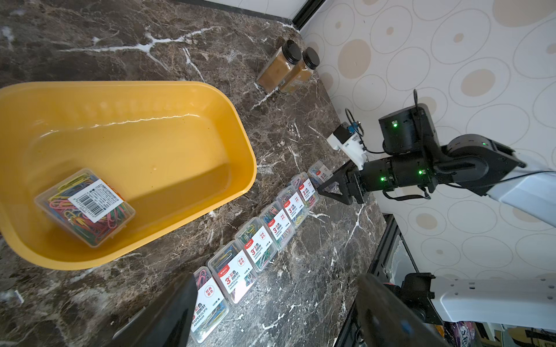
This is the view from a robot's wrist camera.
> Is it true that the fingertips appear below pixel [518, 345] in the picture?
No.
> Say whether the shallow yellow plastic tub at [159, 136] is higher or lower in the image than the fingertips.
In the image, the shallow yellow plastic tub at [159, 136] appears higher than the fingertips.
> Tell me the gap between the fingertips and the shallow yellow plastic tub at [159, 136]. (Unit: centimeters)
27.0 centimeters from the fingertips.
